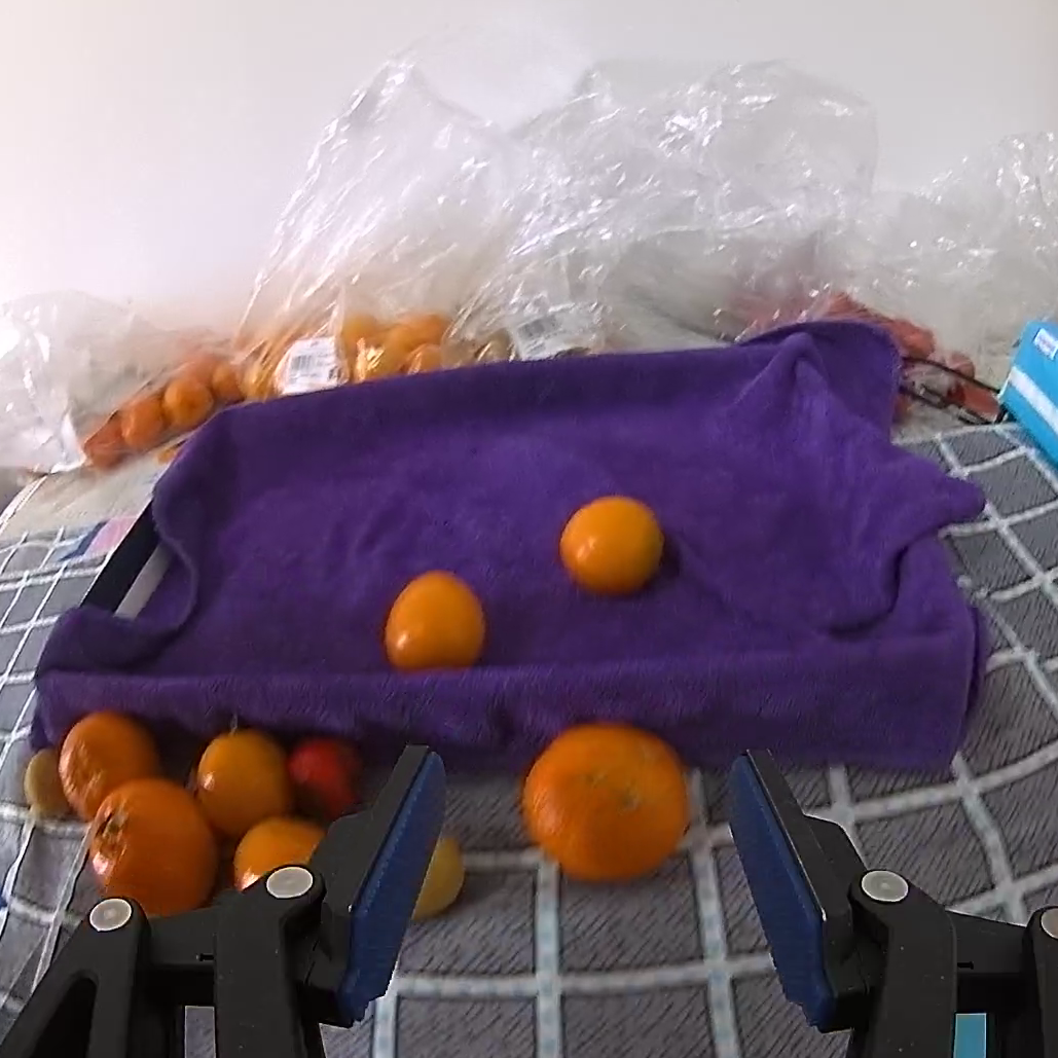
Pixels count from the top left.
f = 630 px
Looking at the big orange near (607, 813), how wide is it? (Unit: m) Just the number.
0.043
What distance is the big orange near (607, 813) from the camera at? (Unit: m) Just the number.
0.144
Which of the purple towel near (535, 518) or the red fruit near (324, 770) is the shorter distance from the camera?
red fruit
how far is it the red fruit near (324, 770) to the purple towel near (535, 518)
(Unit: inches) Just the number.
5.4
